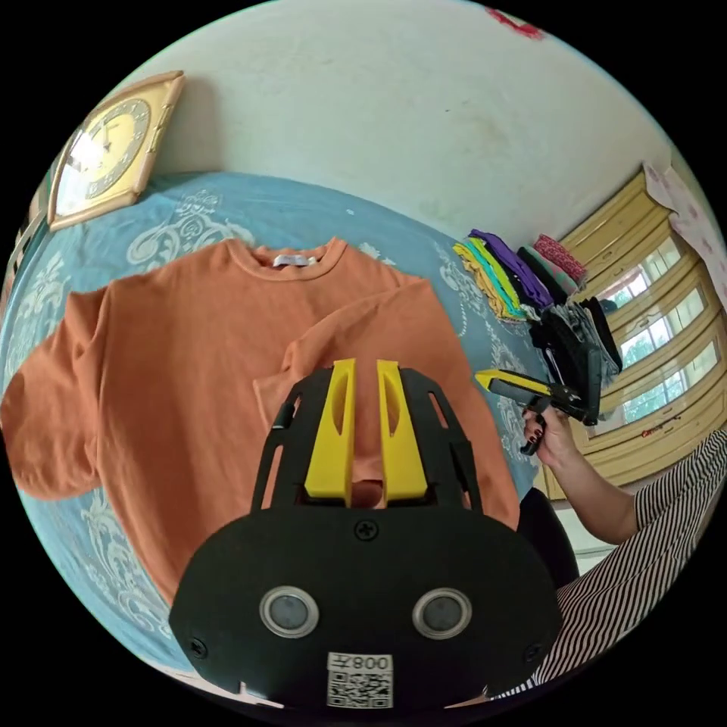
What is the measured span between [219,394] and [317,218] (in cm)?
41.9

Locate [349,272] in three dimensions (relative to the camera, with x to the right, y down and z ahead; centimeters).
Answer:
(-2.9, -17.5, 35.8)

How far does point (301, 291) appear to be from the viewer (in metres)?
0.295

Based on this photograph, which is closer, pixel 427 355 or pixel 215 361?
pixel 215 361

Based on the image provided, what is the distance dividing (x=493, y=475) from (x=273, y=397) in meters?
0.397

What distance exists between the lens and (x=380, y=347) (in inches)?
12.49

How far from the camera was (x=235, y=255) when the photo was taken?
0.258 meters

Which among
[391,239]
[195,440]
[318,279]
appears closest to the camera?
[195,440]

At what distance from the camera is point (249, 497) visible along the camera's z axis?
0.566 ft

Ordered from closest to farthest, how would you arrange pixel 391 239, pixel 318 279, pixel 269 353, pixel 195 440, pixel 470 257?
pixel 195 440 → pixel 269 353 → pixel 318 279 → pixel 391 239 → pixel 470 257

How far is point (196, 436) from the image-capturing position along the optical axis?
170 millimetres

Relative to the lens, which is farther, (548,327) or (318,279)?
(548,327)

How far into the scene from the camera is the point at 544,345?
775mm

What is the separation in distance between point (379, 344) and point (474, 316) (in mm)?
407

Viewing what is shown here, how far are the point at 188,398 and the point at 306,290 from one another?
0.714 ft

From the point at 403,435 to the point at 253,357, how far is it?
217 millimetres

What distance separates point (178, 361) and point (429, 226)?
3.038 feet

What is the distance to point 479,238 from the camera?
660 mm

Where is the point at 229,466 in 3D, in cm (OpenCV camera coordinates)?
(-13.9, 9.8, 17.6)

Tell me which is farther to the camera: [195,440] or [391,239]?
[391,239]

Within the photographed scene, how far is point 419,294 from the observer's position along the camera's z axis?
41.4cm

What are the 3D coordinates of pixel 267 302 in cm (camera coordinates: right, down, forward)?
(-13.5, -9.2, 26.5)

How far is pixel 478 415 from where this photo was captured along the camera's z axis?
35.5 centimetres
